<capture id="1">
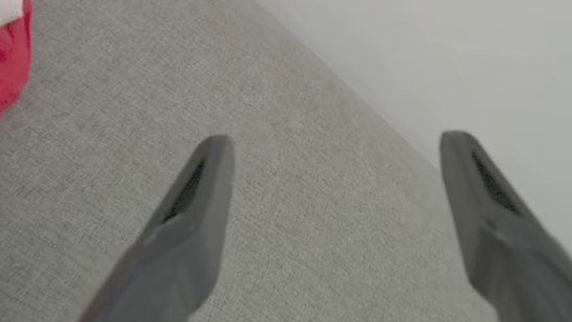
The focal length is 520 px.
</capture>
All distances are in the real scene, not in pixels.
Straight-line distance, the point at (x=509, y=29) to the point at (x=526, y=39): 24mm.
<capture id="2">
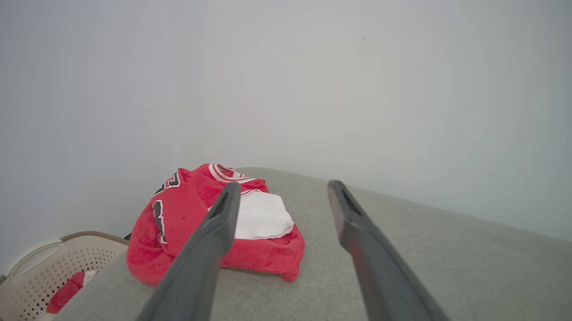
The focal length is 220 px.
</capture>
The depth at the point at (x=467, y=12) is 472mm.
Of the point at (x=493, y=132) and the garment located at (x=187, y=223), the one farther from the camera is the point at (x=493, y=132).
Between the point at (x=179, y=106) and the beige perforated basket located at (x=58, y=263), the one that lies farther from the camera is the point at (x=179, y=106).
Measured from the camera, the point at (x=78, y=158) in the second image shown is 550mm away.
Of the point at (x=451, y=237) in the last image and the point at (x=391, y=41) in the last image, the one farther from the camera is the point at (x=391, y=41) in the last image.
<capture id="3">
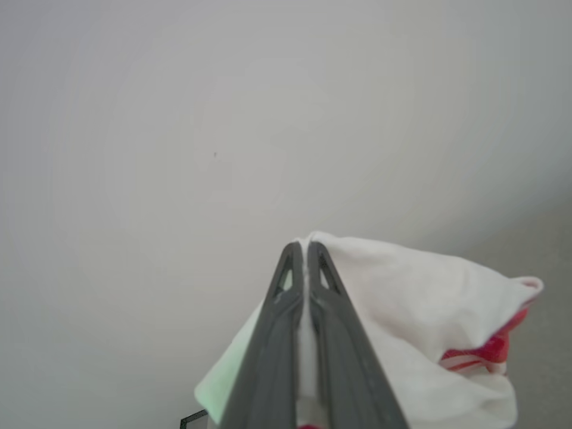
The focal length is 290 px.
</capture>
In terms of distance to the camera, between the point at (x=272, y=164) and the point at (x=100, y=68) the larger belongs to the point at (x=272, y=164).
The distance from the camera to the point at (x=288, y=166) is 481mm.
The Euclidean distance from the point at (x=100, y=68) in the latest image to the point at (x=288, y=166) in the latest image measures 281mm.
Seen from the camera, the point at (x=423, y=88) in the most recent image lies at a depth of 426mm.
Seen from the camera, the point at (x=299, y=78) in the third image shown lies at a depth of 406mm.
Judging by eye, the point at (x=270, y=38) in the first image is 407mm from the camera.
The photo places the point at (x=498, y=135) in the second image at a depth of 540mm.
